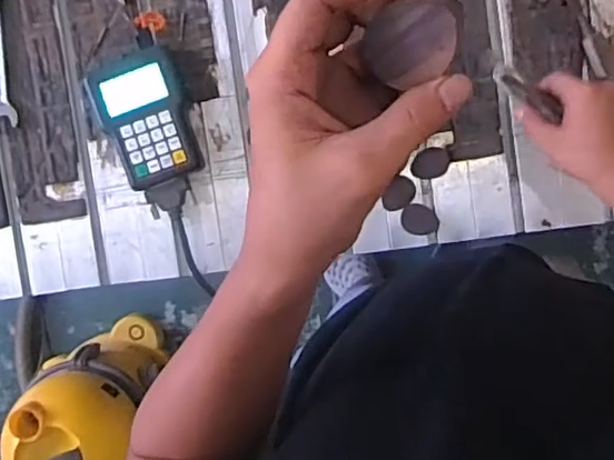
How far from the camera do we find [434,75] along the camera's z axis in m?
0.266

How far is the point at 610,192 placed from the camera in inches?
21.49

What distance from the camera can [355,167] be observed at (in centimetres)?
25.8

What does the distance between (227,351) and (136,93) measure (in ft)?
1.562

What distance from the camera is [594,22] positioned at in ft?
2.411

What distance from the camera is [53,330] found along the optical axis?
159.1cm

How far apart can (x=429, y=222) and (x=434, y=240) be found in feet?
0.072

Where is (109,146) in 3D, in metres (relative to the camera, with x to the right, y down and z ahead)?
(-0.239, -0.102, 0.788)

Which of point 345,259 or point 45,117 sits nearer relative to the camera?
point 45,117

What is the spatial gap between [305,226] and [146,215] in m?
0.557

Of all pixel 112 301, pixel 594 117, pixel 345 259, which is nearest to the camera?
pixel 594 117

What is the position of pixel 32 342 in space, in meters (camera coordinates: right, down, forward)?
(-0.664, 0.274, 1.579)

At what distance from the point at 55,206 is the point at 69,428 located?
59.0 centimetres

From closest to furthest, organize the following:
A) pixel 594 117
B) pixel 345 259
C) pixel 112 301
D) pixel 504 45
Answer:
pixel 594 117
pixel 504 45
pixel 345 259
pixel 112 301

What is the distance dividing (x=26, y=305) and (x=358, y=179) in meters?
1.505

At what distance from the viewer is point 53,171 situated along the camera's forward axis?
0.795 meters

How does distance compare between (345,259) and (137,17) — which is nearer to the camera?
(137,17)

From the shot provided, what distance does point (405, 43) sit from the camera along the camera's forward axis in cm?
26.3

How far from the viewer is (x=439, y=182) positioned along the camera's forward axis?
0.760m

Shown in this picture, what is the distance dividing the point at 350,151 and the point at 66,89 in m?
0.630

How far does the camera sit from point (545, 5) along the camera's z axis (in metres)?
0.731

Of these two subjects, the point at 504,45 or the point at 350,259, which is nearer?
the point at 504,45

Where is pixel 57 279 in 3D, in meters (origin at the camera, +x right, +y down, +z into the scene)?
(-0.307, 0.061, 0.800)
